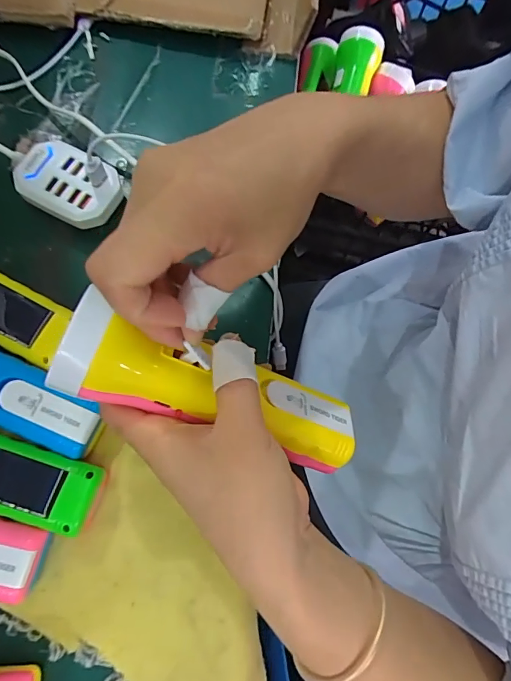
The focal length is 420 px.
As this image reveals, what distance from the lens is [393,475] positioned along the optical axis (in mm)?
340

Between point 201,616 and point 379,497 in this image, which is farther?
point 379,497

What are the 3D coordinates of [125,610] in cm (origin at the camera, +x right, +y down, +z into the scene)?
(-8.0, 16.7, 25.8)

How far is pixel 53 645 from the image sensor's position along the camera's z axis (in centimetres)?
25.3

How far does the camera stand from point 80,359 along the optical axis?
188mm

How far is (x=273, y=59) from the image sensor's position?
0.384 m

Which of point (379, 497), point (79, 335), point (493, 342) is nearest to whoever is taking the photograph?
point (79, 335)

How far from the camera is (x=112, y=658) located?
24.9cm

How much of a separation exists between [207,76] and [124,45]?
81mm

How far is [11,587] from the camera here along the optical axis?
0.233 metres

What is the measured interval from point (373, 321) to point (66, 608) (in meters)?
0.334

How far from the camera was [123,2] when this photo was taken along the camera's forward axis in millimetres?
383

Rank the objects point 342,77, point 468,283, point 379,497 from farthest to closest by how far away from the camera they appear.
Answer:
1. point 342,77
2. point 379,497
3. point 468,283

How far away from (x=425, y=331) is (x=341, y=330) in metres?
0.081

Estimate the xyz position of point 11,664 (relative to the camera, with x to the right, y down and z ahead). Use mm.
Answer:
(-142, 189, 244)

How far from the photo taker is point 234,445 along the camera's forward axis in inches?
7.18

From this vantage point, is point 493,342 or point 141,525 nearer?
point 493,342

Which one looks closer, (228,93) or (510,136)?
(510,136)

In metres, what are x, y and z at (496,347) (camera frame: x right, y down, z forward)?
(0.136, 0.004, 0.236)

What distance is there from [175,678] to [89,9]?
1.693 feet

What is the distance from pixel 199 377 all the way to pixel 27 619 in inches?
7.67

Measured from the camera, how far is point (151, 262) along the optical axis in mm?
149

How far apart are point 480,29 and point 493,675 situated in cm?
77.0
